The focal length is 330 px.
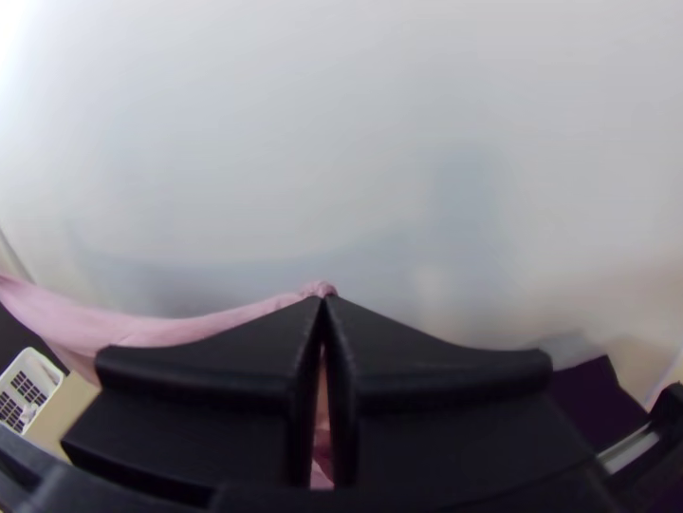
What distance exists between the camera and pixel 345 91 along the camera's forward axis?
277mm

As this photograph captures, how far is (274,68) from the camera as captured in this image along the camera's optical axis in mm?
274

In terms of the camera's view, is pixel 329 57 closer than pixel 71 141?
Yes

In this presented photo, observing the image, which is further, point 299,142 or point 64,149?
point 64,149

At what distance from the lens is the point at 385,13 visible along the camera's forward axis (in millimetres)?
222

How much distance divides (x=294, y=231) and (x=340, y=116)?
155mm

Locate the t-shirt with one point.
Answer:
(145, 331)

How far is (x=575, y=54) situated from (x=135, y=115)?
50.9cm

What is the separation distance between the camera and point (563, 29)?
188 millimetres

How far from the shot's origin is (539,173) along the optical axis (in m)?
0.283

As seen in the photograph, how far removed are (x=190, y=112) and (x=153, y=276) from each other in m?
0.340

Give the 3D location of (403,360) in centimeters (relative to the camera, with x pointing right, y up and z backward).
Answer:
(1.0, -1.7, -5.1)

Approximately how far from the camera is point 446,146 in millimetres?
291

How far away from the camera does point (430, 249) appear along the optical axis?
0.370 meters

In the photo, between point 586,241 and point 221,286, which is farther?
point 221,286

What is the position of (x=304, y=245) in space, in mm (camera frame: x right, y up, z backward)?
(-45, 13, -405)

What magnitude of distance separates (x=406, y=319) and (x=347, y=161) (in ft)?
0.785

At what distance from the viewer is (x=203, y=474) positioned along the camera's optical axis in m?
0.029
